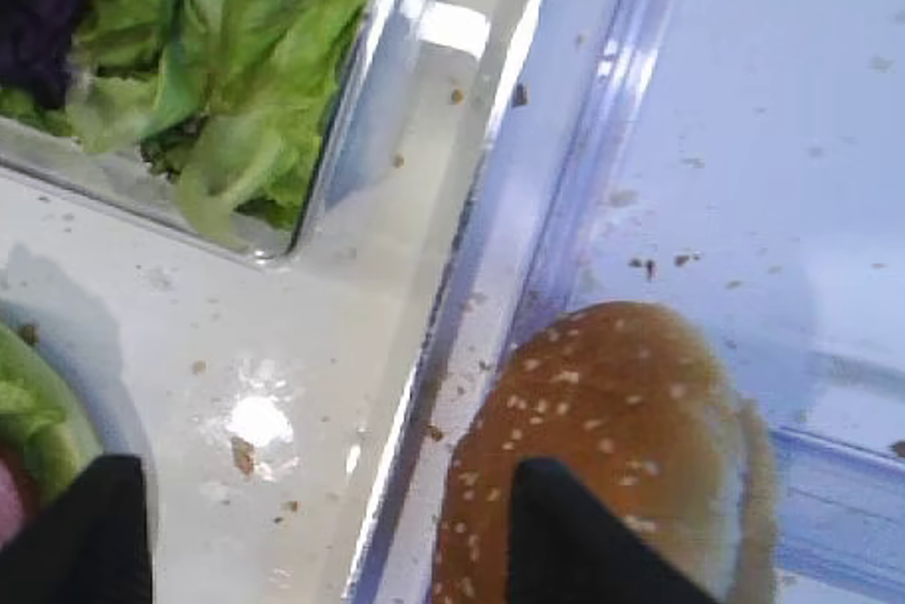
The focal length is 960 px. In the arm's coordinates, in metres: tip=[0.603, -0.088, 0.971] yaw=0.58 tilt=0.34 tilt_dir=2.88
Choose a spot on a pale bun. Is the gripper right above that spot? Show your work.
Pale bun: at (616, 393)
Spot straight below the gripper: (450, 319)
Gap right in the image: about 0.038 m
Gap up in the image: about 0.001 m
Image right, in the arm's axes = (cos(yaw), sin(yaw)) = (cos(0.58), sin(0.58)) = (0.836, 0.548)
Image up, in the arm's axes = (-sin(yaw), cos(yaw)) = (-0.548, 0.836)
Move = gap right * image right + gap up * image up = 0.038 * (0.836, 0.548) + 0.001 * (-0.548, 0.836) = (0.031, 0.022) m
Target = tip + move = (0.603, -0.088) + (0.031, 0.022) = (0.634, -0.066) m
Distance to move = sqrt(0.031^2 + 0.022^2) = 0.038 m
Lined up (within 0.02 m)? 0.038 >= 0.02, so no
